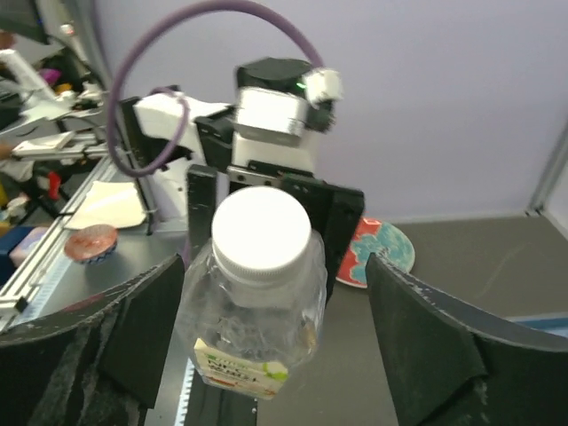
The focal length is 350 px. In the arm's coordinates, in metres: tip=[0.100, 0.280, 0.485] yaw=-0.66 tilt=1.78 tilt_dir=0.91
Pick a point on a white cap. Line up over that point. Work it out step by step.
White cap: pixel (261, 228)
Going straight down, the gripper lands at: (275, 263)
Offset right in the image ≈ -0.005 m
Offset up in the image ≈ 0.003 m
Image right, in the arm's axes = (cos(yaw), sin(yaw)) = (cos(-0.66), sin(-0.66)) = (0.790, -0.613)
Image up, in the arm's axes = (-sin(yaw), cos(yaw)) = (0.613, 0.790)
Move = offset right · image right + offset up · image up = -0.005 · (0.790, -0.613) + 0.003 · (0.613, 0.790) = (-0.002, 0.005) m
New position = tip + move = (0.100, 0.280) + (-0.002, 0.005) = (0.098, 0.285) m
Length of the move = √((-0.002)² + 0.005²) = 0.005 m
Lined up already (within 0.02 m)? 0.005 < 0.02, so yes
